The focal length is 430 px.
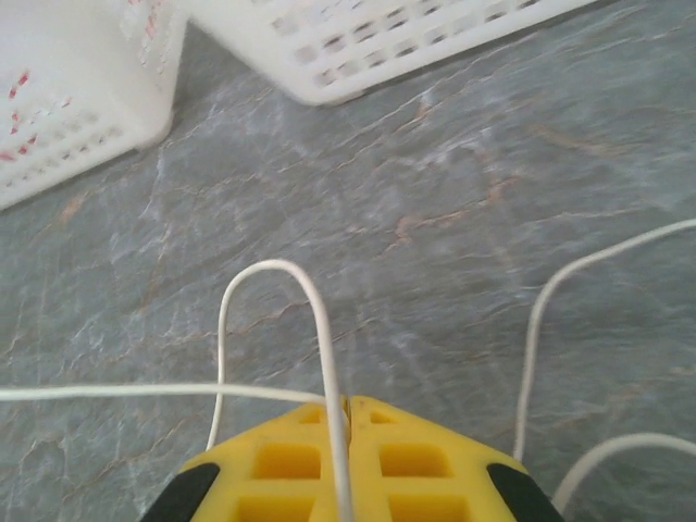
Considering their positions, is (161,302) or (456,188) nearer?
(456,188)

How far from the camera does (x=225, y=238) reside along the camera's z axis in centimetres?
17.0

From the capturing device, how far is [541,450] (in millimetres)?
97

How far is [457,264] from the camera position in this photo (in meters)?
0.126

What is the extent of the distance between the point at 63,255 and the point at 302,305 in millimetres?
147

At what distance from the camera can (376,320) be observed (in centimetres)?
12.8

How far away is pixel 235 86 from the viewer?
0.220 metres

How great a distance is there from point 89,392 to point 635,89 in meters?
0.216

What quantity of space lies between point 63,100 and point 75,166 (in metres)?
0.053

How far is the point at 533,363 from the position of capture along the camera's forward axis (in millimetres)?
106

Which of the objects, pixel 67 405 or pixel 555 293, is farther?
pixel 67 405

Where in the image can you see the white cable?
(326,348)

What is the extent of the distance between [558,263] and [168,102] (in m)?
0.196

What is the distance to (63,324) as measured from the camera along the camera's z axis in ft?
0.610

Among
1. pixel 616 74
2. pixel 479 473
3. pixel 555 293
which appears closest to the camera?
pixel 479 473

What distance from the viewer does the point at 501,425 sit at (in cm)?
10.2

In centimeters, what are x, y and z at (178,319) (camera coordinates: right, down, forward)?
(-6.6, 2.3, 16.0)

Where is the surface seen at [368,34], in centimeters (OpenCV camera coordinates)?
(0.5, -7.3, 13.9)
